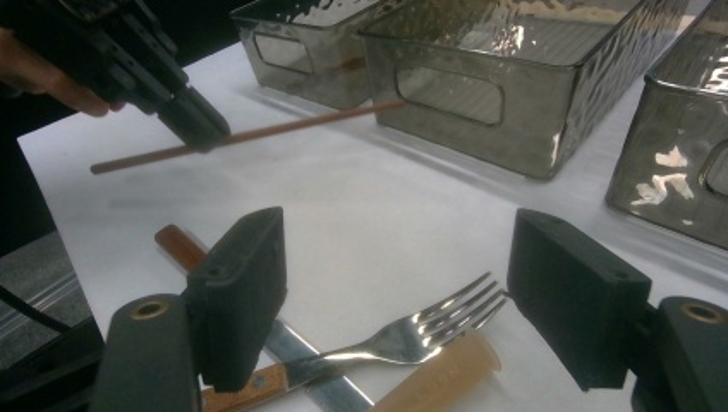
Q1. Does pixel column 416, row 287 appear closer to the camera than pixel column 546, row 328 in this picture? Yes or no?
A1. No

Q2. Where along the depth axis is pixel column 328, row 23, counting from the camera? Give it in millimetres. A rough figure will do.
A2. 461

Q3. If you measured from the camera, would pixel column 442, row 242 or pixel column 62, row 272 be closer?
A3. pixel column 442, row 242

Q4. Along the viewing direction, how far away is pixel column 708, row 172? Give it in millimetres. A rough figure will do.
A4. 164

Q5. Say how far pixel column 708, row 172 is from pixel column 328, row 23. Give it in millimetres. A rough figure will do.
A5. 414

